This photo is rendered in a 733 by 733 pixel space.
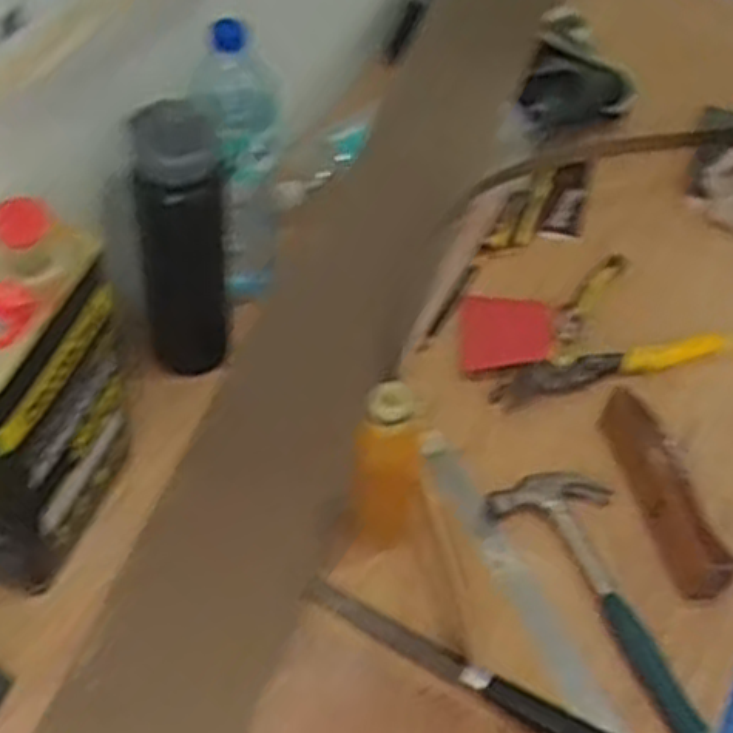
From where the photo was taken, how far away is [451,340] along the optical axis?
1043 millimetres

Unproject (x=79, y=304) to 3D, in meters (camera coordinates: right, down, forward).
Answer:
(-0.197, -0.042, 0.746)

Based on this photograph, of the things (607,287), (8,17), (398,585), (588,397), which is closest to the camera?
(8,17)

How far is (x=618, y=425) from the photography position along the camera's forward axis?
952 mm

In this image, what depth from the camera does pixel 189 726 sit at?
0.75 metres

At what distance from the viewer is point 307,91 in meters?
1.33

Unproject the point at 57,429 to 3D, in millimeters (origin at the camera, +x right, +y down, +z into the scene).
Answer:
(-220, 45, 767)

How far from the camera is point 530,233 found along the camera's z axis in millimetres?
1133

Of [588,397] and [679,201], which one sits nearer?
[588,397]

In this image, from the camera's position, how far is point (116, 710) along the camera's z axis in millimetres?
750

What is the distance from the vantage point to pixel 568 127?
1.23 m

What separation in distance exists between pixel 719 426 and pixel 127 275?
543 millimetres

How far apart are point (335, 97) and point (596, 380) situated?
1.782ft

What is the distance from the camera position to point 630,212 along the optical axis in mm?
1208

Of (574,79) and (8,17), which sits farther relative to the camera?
(574,79)

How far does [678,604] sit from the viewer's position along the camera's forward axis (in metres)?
0.86

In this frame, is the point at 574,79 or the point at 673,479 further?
the point at 574,79

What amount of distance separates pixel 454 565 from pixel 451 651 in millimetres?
80

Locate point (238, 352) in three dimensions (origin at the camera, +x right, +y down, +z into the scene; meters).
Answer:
(-0.117, -0.012, 0.994)

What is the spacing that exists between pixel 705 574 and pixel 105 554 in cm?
46.1

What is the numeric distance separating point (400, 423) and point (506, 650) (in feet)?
0.68

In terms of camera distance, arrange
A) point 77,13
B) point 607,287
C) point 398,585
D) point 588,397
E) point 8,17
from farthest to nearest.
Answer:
1. point 607,287
2. point 588,397
3. point 398,585
4. point 77,13
5. point 8,17

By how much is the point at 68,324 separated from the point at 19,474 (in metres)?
0.11
